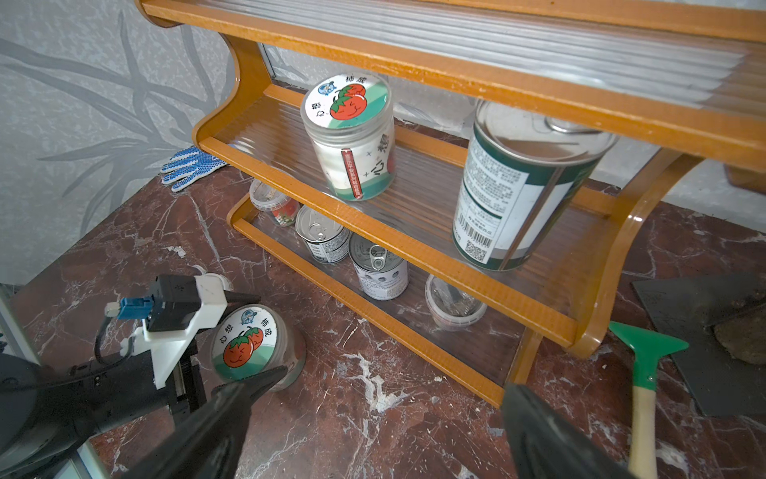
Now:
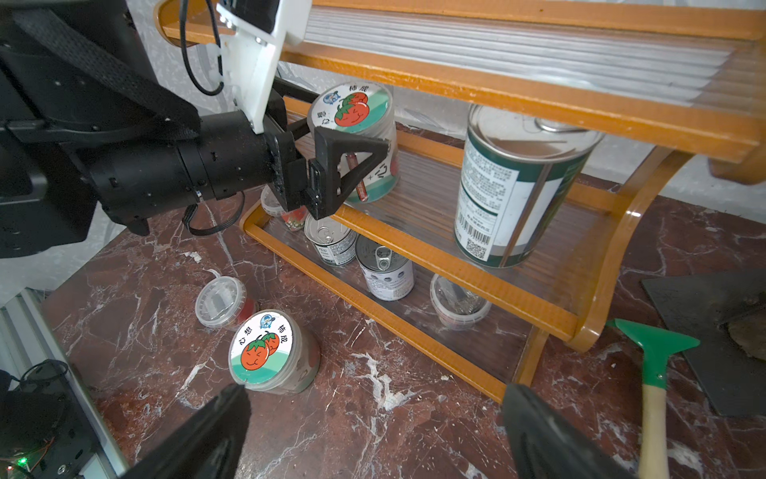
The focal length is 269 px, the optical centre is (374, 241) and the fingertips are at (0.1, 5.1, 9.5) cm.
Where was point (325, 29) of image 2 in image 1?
[318, 13]
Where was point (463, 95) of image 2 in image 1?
[472, 91]
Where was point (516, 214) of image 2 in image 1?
[521, 218]
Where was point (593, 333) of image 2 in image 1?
[595, 340]
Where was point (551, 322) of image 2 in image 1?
[551, 328]
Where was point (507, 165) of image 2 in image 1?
[516, 167]
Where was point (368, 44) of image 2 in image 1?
[365, 32]
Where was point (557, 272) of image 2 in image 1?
[551, 273]
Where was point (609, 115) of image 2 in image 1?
[629, 118]
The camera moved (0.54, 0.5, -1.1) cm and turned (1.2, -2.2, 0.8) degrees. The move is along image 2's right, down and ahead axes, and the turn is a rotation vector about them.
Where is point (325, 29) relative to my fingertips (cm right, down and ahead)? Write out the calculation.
Same point in image 1: (318, 13)
Lens distortion: small
Corrected for the turn = (318, 13) rotated by (-1.2, 2.2, -0.8) degrees = (327, 25)
Disparity in y = 25 − 29 = -4 px, too small to triangulate
Estimated depth ≈ 23.5 cm
Right of the camera ≈ -4.3 cm
Down from the camera ≈ -17.3 cm
Offset = (right, down, depth) − fingertips = (-4.3, -17.3, 23.5) − (0.1, 5.1, 9.5) = (-4.4, -22.4, 14.0) cm
Would closing now pinch that exact spot? no
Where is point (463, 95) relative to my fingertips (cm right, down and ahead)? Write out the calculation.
Same point in image 1: (472, 91)
Lens distortion: small
Corrected for the turn = (472, 91) rotated by (-1.2, 2.2, -0.8) degrees = (481, 95)
Disparity in x = 481 − 463 = 18 px
Pixels from centre = 481 − 374 = 107 px
Depth = (focal length × move right − pixels from centre × move ahead) / disparity = (269 × 0.54 − 107 × (-1.1)) / 18 = (145.26 − (-117.7)) / 18 = 262.96 / 18 = 14.6 cm
Right of the camera ≈ 4.9 cm
Down from the camera ≈ -7.4 cm
Offset = (right, down, depth) − fingertips = (4.9, -7.4, 14.6) − (0.1, 5.1, 9.5) = (4.8, -12.5, 5.1) cm
Would closing now pinch that exact spot? no
